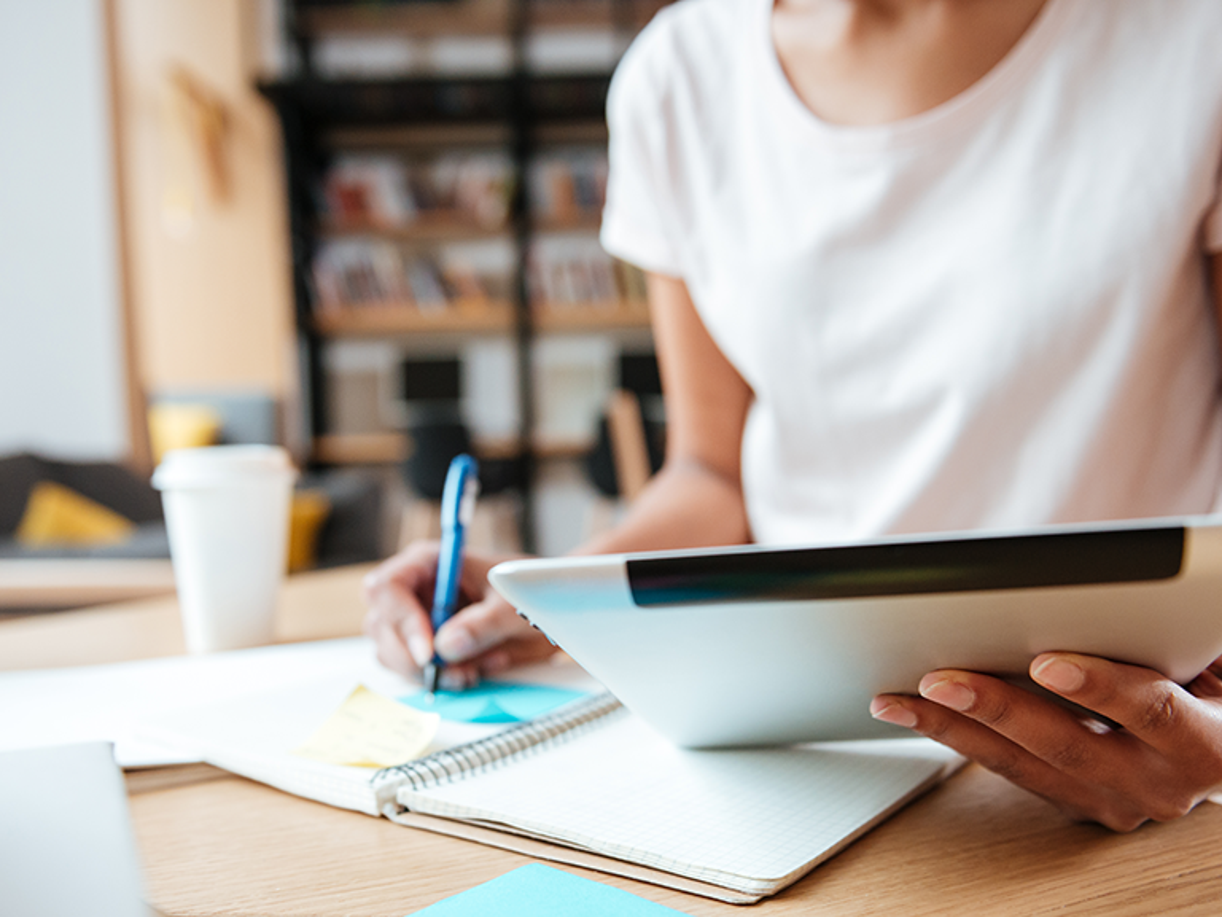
shallower of the spiral notebook at pixel (595, 793) and the blue pen: the spiral notebook
viewer distance to the surface at (1049, 333): 0.673 meters
dist the blue pen at pixel (449, 551) to the spiral notebook at pixel (595, 793): 0.207 meters
lens-to-surface at (966, 476) distance: 0.722 meters
dist the surface at (1049, 333) to the surface at (815, 260): 0.154 meters
viewer distance to the surface at (785, 223): 0.767 meters
distance from camera to the surface at (815, 260): 0.753 meters
